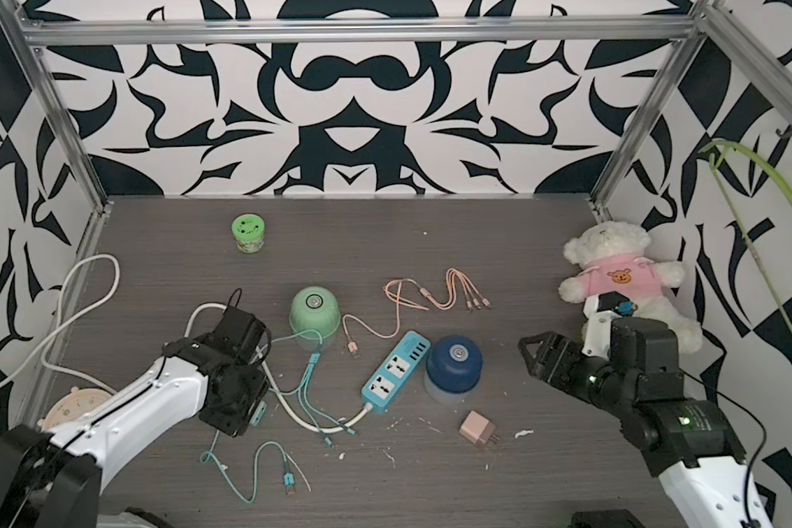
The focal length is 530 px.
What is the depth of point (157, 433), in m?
0.543
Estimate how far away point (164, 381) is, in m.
0.570
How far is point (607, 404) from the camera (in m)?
0.621
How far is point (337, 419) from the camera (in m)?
0.890
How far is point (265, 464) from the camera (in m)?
0.850
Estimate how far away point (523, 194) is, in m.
1.271
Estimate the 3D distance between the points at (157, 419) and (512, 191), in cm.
100.1
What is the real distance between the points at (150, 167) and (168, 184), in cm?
6.3
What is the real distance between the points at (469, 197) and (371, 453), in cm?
65.3
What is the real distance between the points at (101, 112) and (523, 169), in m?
0.928
